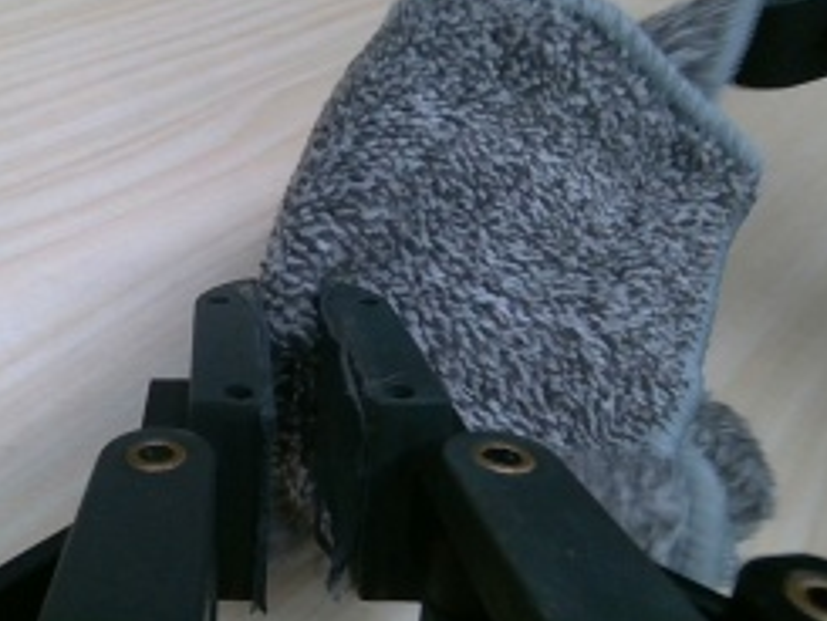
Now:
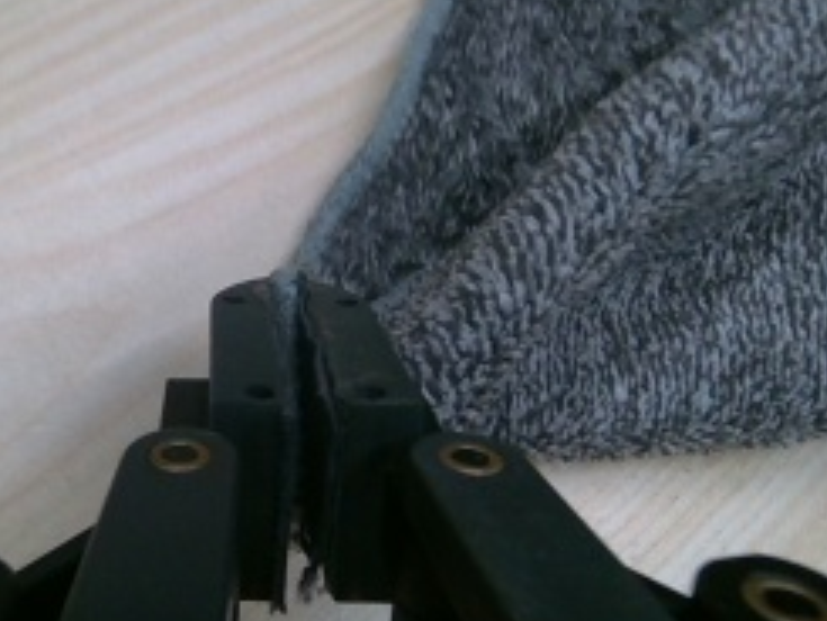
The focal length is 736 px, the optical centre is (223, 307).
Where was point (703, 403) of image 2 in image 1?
hidden
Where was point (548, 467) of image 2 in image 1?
hidden
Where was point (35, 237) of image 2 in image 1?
out of view
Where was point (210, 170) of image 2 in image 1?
[2, 248]
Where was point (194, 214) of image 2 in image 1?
out of view
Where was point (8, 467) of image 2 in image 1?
out of view
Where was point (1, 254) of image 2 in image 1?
out of view
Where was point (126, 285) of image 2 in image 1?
out of view
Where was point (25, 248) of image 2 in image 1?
out of view
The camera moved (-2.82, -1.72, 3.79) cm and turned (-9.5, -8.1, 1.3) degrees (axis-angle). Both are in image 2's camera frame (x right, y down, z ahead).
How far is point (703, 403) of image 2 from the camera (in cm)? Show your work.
Same point in image 1: hidden, so can't triangulate
Estimated depth ~ 11.8 cm
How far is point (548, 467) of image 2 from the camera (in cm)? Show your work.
Same point in image 1: hidden, so can't triangulate
Estimated depth ~ 12.0 cm
